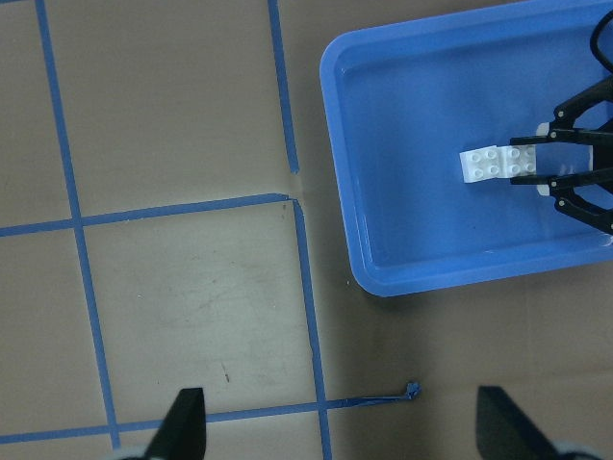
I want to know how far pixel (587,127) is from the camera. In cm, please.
Close to 46.3 cm.
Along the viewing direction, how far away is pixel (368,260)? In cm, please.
47.2 cm.
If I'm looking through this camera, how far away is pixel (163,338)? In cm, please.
Looks like 49.9 cm.
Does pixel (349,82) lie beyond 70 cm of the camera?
No
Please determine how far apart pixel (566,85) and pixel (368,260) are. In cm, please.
Around 27.5 cm, point to point.
